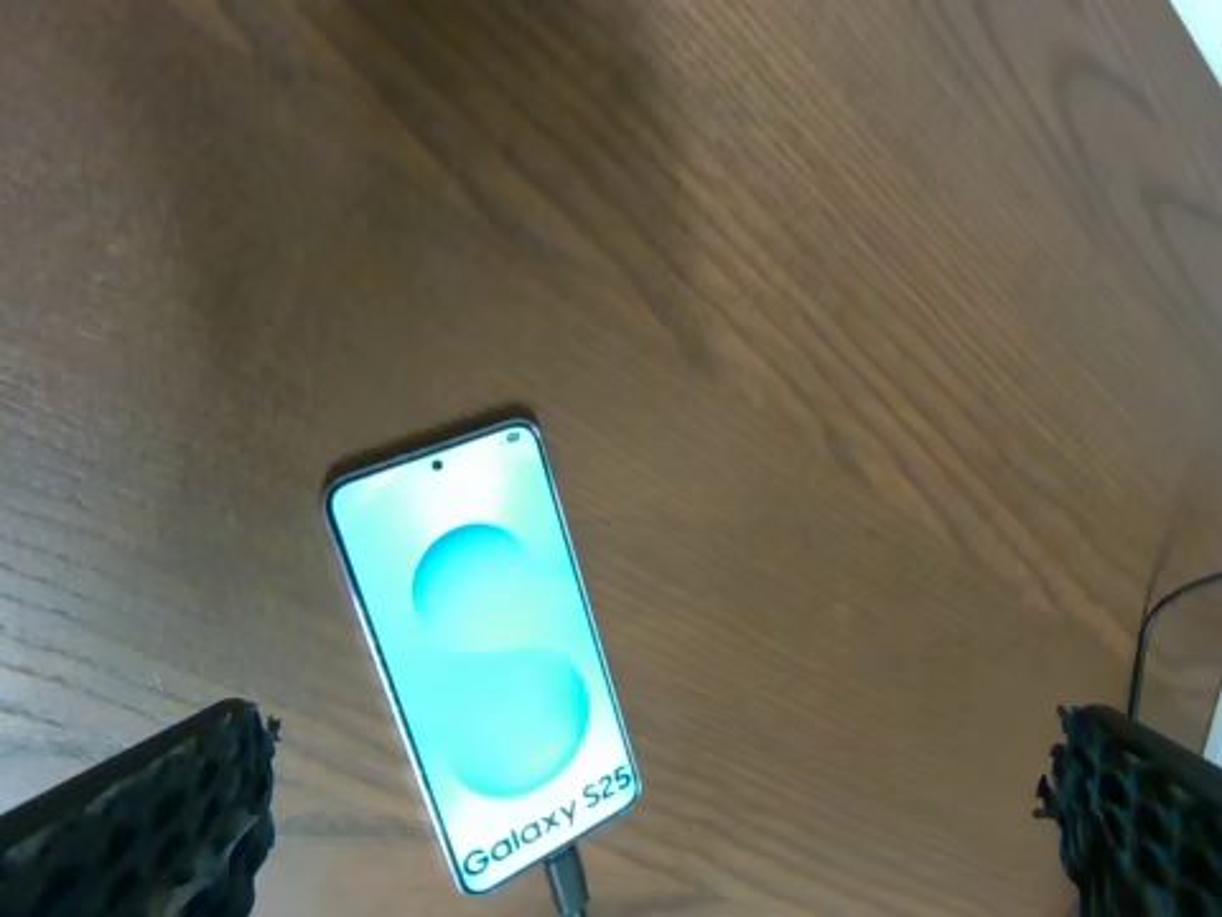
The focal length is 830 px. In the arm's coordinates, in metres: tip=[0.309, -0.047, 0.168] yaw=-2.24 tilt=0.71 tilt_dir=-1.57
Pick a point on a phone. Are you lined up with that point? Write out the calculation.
Phone: pixel (444, 513)
Spot straight below the gripper: (318, 551)
Gap right in the image ≈ 0.035 m
Gap up in the image ≈ 0.011 m
Image right, in the arm's axes = (cos(yaw), sin(yaw)) = (cos(-2.24), sin(-2.24)) = (-0.620, -0.784)
Image up, in the arm's axes = (-sin(yaw), cos(yaw)) = (0.784, -0.620)
Move = gap right * image right + gap up * image up = 0.035 * (-0.620, -0.784) + 0.011 * (0.784, -0.620) = (-0.013, -0.034) m
Goal = tip + move = (0.309, -0.047) + (-0.013, -0.034) = (0.296, -0.081) m
Length of the move = sqrt((-0.013)^2 + (-0.034)^2) = 0.036 m
Lined up (within 0.02 m)? 0.036 >= 0.02, so no
